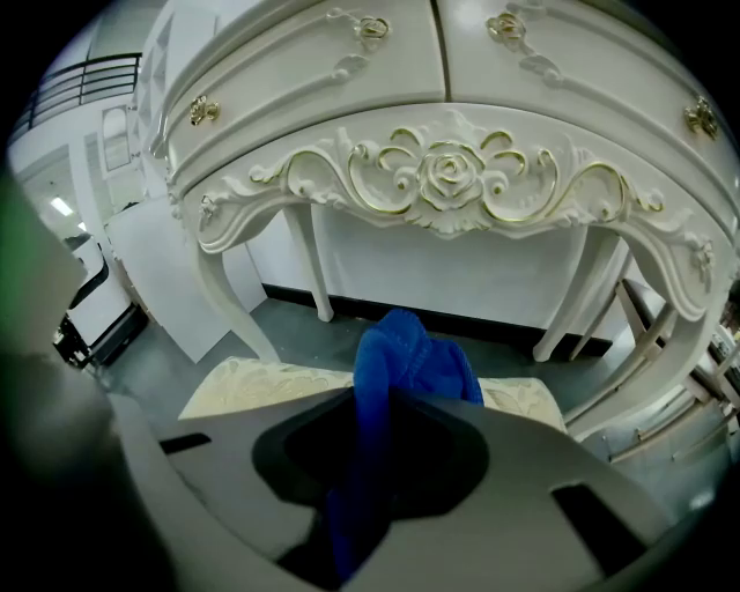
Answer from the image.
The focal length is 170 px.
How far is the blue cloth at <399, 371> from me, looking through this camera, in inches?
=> 4 in
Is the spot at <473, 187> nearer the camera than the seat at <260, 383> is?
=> Yes
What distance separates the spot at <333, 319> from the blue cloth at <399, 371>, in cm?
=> 75 cm
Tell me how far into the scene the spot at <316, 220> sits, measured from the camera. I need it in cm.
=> 61 cm
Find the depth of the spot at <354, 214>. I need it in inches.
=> 5 in
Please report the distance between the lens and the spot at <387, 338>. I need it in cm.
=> 11 cm
